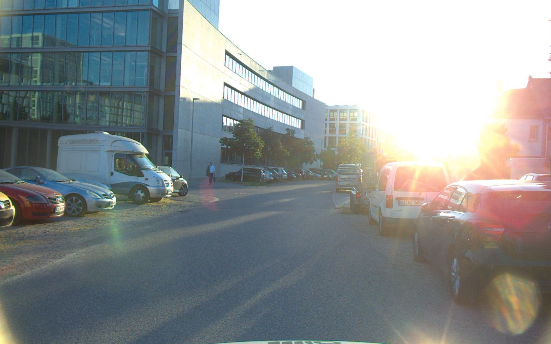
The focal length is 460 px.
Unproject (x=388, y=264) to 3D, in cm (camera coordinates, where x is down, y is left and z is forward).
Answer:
(156, -186, 794)

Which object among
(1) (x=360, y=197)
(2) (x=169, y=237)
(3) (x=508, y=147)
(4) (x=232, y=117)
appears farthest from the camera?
(4) (x=232, y=117)

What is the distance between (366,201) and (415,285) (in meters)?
10.4

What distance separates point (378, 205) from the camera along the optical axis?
40.4 ft

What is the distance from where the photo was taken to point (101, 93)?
4200 centimetres

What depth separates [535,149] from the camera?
34501mm

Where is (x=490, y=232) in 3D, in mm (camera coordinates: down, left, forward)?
(670, -2340, 5151)

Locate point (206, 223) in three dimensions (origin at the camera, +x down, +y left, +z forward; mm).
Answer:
(1525, 2179, 13764)

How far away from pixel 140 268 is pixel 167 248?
1.92 m

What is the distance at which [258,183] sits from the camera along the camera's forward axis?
1621 inches

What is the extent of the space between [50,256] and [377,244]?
6.56 metres

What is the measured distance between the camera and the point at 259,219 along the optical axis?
15259 millimetres

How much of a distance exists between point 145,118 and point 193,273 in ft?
118

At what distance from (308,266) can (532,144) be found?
32703 mm

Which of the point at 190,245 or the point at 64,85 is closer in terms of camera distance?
the point at 190,245

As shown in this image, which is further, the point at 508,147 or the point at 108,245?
the point at 508,147

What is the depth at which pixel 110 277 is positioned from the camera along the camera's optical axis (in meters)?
6.63

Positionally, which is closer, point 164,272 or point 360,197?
point 164,272

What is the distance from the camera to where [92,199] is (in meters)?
13.5

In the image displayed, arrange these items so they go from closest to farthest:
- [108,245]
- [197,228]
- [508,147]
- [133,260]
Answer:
[133,260] < [108,245] < [197,228] < [508,147]

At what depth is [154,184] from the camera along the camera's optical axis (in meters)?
18.4

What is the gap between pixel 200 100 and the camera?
147 ft

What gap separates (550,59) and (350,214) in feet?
35.4
